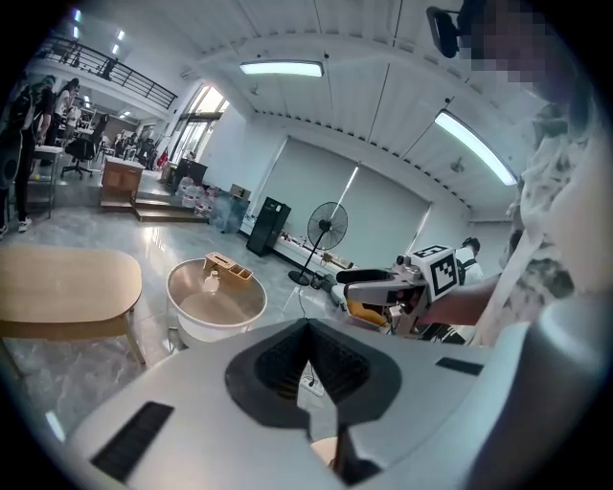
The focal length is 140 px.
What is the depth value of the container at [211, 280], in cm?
71.4
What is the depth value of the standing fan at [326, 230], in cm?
236.8
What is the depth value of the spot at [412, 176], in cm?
233.8
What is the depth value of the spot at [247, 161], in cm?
312.3
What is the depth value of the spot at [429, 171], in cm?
213.2
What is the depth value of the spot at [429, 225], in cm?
253.6
